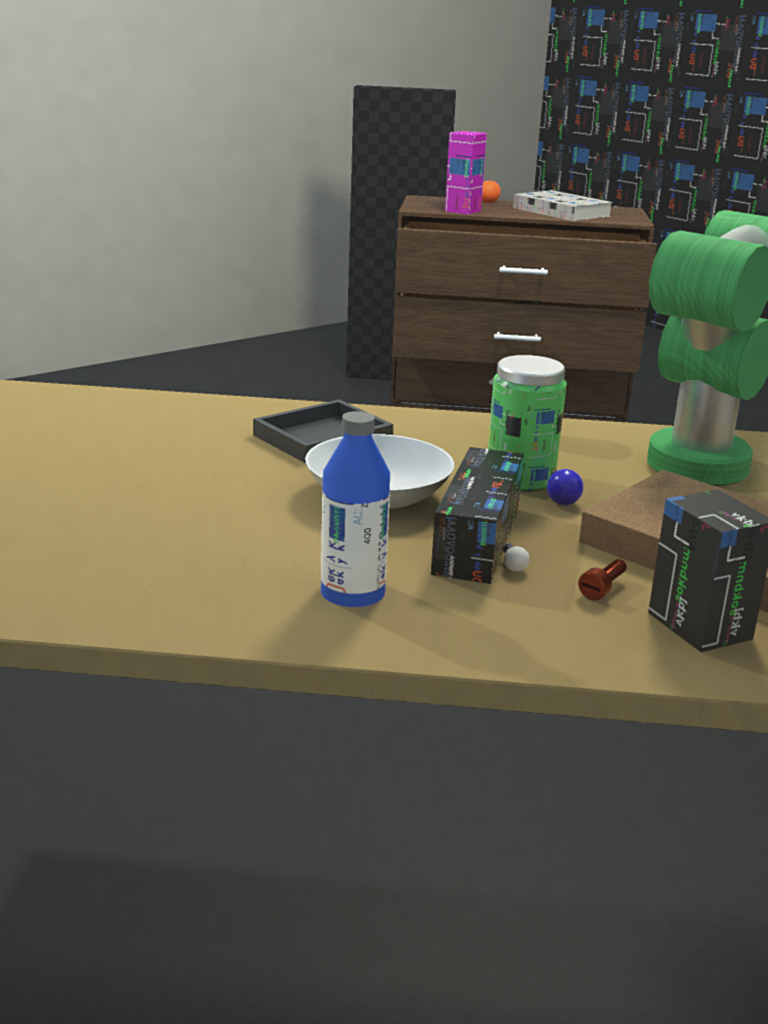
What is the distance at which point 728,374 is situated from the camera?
1.336m

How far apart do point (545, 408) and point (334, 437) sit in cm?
28.2

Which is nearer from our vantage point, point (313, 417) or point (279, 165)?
point (313, 417)

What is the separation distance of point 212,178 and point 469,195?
1.862 meters

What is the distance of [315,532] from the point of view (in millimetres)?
1231

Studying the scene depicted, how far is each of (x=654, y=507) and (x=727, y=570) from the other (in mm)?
242

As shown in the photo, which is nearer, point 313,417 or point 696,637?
point 696,637

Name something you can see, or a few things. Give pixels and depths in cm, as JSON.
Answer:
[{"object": "bolt", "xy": [600, 580], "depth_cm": 109.9}, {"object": "jar", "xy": [529, 415], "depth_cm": 131.0}]

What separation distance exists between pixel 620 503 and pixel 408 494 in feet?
0.772

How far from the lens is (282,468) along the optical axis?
54.90 inches

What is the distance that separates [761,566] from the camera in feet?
3.345

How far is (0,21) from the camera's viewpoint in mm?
3680

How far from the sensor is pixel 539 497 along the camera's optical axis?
4.408ft

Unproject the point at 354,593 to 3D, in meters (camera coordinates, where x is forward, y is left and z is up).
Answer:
(1.077, 0.028, -0.078)

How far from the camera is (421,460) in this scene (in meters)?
1.368

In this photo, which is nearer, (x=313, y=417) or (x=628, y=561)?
(x=628, y=561)

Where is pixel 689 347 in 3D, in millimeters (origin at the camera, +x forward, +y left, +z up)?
(1360, -371, 200)

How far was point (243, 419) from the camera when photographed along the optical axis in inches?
61.03
